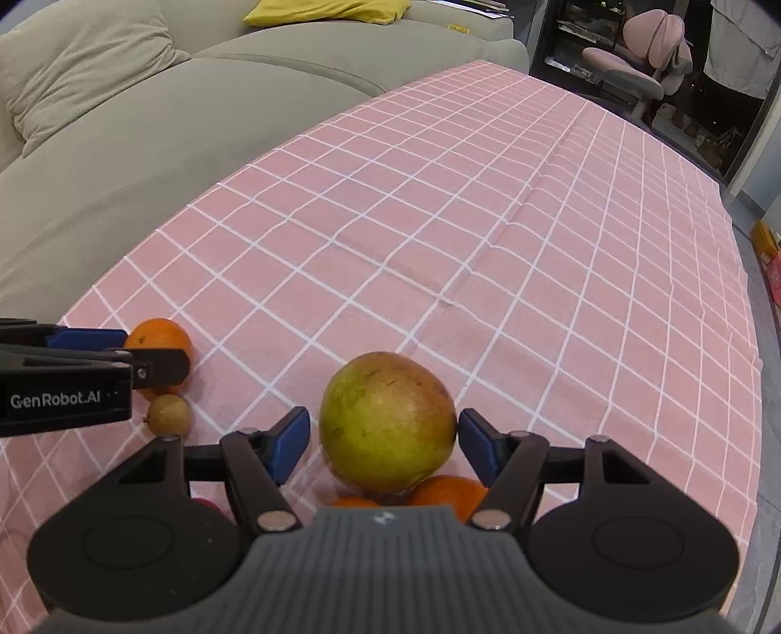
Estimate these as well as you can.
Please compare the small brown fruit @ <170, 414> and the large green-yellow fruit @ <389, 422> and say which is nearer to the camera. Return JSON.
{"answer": "large green-yellow fruit"}
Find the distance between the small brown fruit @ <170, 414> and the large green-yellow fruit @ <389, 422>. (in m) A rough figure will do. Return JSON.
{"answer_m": 0.13}
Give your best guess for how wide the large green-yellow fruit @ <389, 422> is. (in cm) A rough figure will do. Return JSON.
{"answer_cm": 5}
